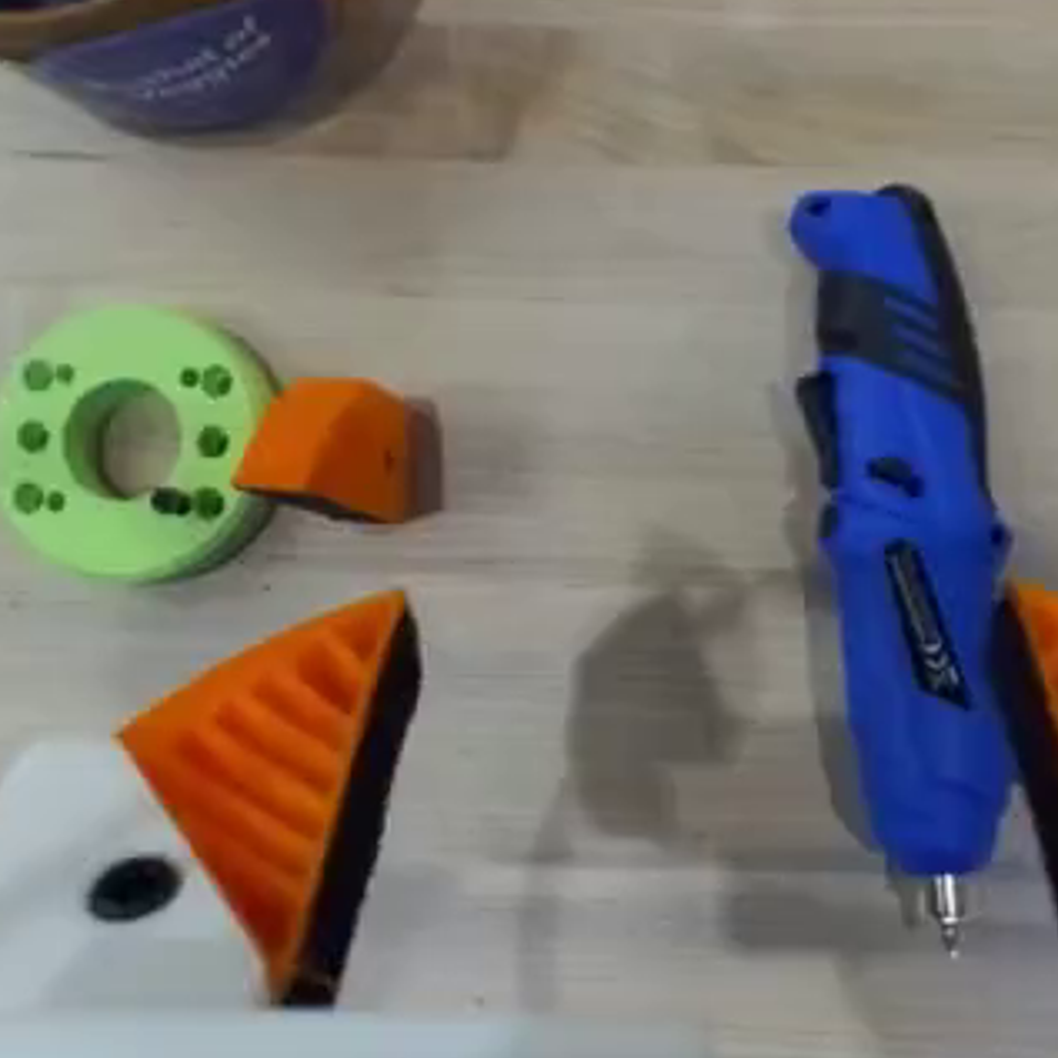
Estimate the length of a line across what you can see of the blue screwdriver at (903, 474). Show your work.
Actual span ≈ 19.8 cm
Endpoints: (859, 195), (967, 871)
Span in pixels = √((967 − 859)² + (871 − 195)²) = 685 px
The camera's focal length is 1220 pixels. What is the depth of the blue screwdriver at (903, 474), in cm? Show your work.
Distance = focal length × actual span / span in pixels = 1220 × 19.8 / 685 = 35.3 cm
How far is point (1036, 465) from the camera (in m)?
0.387
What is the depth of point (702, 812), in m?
0.385
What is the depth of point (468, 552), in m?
0.394
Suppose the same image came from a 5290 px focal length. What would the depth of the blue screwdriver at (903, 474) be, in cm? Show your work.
Distance = focal length × actual span / span in pixels = 5290 × 19.8 / 685 = 152.9 cm
